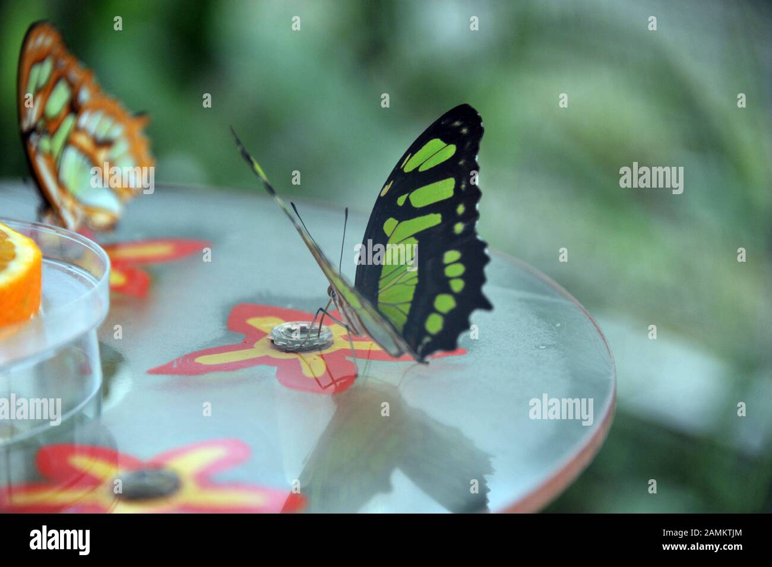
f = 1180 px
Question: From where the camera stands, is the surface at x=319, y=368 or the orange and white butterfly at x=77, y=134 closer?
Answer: surface at x=319, y=368

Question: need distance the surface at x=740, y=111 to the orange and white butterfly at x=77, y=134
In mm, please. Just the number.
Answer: 193

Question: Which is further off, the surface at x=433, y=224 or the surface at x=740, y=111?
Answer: surface at x=740, y=111

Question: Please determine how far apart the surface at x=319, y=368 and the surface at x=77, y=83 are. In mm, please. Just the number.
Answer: 104

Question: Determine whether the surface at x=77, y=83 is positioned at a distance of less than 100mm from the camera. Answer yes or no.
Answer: No.

